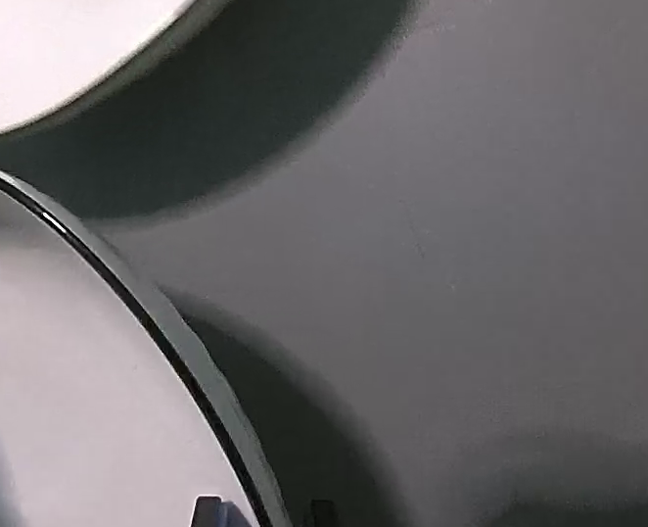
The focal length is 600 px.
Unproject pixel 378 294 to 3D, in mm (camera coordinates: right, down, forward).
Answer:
(10, 6, 115)

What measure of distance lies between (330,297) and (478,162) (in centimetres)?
3.9

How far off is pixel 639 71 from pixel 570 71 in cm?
1.4

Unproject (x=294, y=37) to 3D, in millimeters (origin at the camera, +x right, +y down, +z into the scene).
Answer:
(-5, -47, 120)

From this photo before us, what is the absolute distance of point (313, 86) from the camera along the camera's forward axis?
119 millimetres

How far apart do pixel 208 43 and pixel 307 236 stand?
0.05m

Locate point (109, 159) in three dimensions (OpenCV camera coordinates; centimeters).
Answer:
(-5.0, -2.6, 13.5)

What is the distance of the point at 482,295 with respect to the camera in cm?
10.9

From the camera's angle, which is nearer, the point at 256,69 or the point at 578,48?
the point at 578,48

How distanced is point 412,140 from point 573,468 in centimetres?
6.9

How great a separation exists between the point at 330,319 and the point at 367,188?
0.03m

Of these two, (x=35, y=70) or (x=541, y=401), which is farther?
(x=35, y=70)

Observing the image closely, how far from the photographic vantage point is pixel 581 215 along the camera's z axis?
10.3cm

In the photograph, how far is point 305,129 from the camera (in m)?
0.12

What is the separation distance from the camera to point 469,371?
0.360ft

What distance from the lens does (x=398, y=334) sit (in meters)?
0.11

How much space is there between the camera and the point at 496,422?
108 mm

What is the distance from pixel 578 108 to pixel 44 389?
12.4 cm

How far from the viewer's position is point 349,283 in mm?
117

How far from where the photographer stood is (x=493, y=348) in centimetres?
10.8
